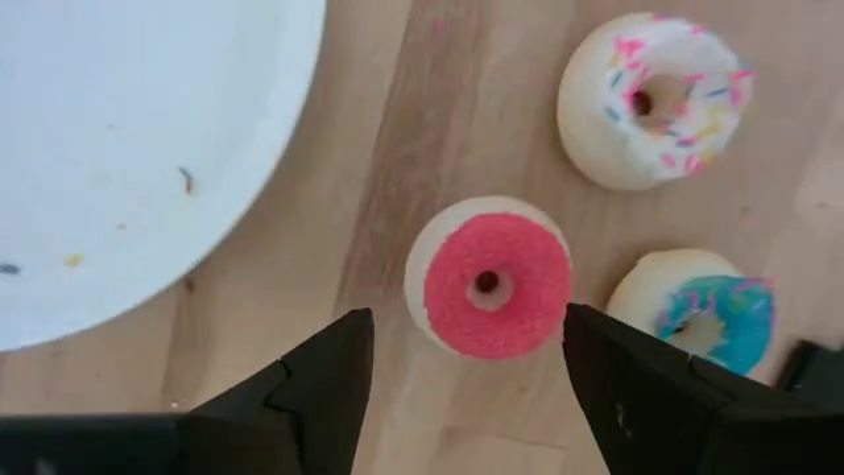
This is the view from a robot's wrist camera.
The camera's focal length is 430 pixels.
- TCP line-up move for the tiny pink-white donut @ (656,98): Right 0.058 m; up 0.052 m
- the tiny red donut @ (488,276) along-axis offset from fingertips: 0.018 m
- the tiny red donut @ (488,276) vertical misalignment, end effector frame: Up 0.003 m
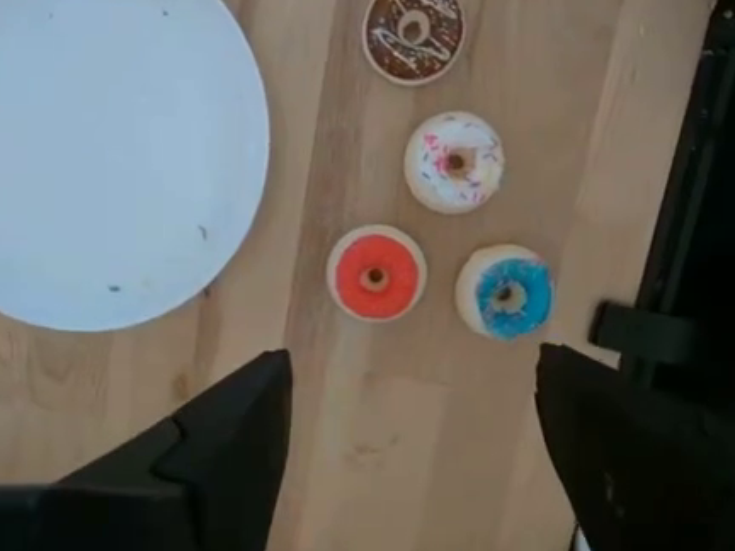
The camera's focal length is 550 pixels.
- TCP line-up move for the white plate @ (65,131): Left 0.160 m; up 0.024 m
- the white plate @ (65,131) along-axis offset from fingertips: 0.188 m
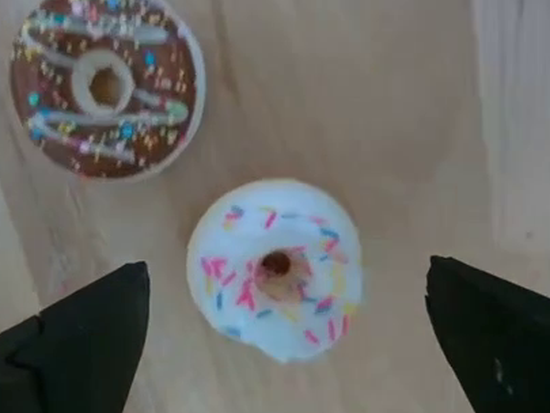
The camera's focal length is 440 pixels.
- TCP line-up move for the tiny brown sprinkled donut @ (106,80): Left 0.043 m; up 0.045 m
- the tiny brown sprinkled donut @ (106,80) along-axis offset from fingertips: 0.010 m
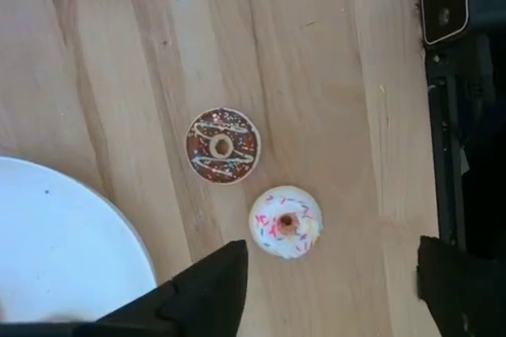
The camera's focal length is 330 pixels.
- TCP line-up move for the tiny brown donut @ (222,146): Left 0.058 m; up 0.009 m
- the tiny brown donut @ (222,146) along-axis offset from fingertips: 0.107 m
